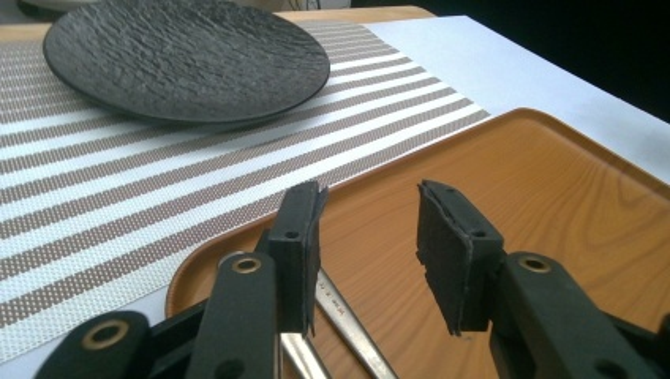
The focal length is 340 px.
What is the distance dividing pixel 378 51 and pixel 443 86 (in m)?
0.087

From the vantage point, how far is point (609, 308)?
19.9cm

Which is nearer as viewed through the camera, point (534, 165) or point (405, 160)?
point (405, 160)

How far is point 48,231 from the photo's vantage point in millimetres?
163

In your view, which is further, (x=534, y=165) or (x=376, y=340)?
(x=534, y=165)

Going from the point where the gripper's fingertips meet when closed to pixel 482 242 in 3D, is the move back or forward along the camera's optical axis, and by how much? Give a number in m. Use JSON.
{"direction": "back", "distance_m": 0.040}

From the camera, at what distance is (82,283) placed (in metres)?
0.150

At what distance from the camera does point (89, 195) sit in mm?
182

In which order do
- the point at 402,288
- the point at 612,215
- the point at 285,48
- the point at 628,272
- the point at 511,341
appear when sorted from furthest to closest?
the point at 285,48 > the point at 612,215 > the point at 628,272 > the point at 402,288 > the point at 511,341

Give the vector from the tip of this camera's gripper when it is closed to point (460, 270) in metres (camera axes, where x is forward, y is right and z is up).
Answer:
(-0.036, 0.019, -0.011)

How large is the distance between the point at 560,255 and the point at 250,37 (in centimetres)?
31.4

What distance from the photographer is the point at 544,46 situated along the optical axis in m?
0.986

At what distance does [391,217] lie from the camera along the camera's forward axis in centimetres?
21.4

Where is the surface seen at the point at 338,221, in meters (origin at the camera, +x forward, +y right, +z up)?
(0.202, 0.002, -0.019)

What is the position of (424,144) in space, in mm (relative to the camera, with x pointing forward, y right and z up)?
(284, 73, 37)

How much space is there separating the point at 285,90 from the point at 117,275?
0.172 m

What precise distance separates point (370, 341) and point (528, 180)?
0.200 metres

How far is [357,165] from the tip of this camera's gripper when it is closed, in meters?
0.136

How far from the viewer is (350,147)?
0.259m

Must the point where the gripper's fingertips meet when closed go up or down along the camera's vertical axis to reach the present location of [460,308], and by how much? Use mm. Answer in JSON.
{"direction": "down", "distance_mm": 20}

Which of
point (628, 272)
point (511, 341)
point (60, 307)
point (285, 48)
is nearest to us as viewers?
point (511, 341)

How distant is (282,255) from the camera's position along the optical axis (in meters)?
0.077

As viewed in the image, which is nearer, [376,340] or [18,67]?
[376,340]

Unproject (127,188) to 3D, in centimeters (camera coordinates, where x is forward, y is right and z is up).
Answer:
(19.0, -11.7, 0.0)

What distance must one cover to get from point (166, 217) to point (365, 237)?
110 mm

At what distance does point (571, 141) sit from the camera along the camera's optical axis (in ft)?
1.099
